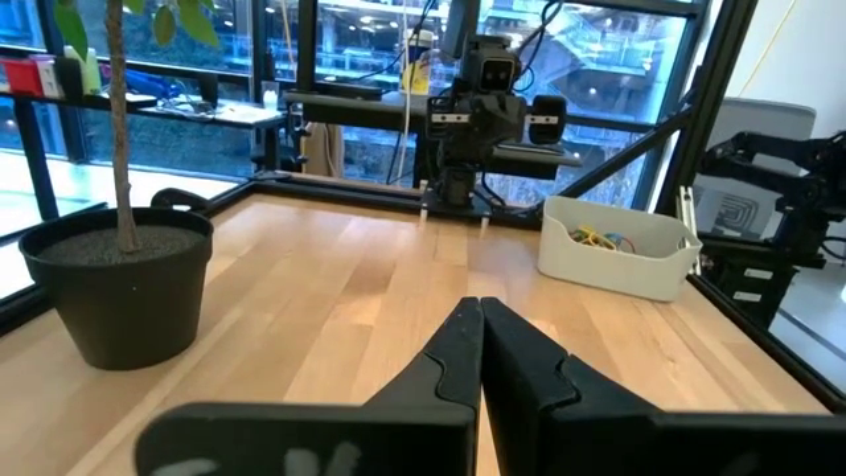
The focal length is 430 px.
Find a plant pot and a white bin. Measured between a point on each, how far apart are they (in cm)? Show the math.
Plant pot: at (127, 303), depth ≈ 29.2 cm
White bin: at (644, 275), depth ≈ 53.4 cm
Gap across the image ≈ 47.9 cm
Depth gap = 53.4 - 29.2 = 24.2 cm
Straight-line distance = √(gap across the image² + depth gap²) = √(47.9² + 24.2²) = 53.7 cm
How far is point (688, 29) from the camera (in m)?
2.431
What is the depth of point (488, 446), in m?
0.299
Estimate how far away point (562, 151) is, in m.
1.124
